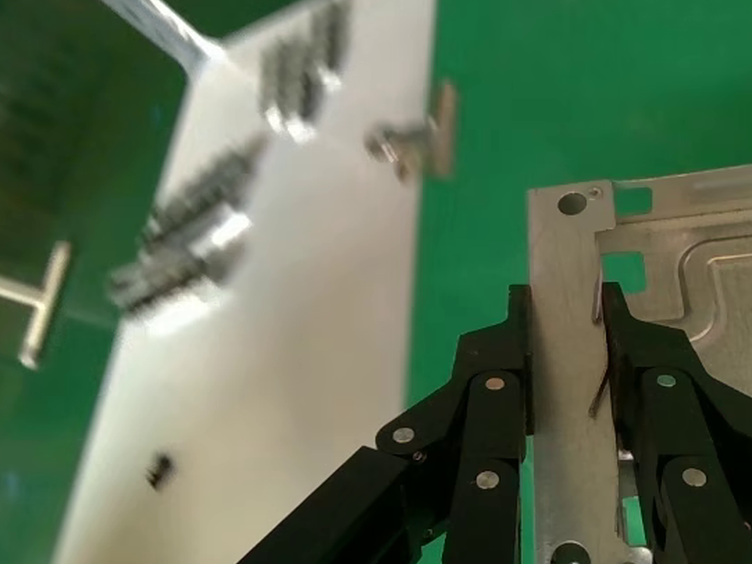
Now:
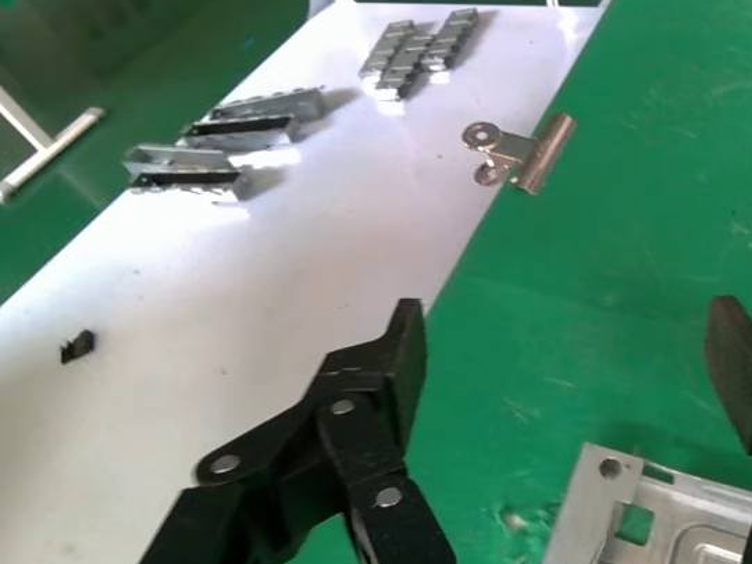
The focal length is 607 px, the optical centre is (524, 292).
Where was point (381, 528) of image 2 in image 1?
on the gripper
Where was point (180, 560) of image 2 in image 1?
on the gripper
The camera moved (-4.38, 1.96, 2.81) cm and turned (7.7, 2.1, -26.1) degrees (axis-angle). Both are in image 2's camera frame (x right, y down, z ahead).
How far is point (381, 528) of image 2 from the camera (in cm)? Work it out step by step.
Match in image 1: it moves with the camera, so can't triangulate
Estimated depth ≈ 8.8 cm
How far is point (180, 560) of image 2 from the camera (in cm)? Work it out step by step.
Match in image 1: it moves with the camera, so can't triangulate
Estimated depth ≈ 8.4 cm
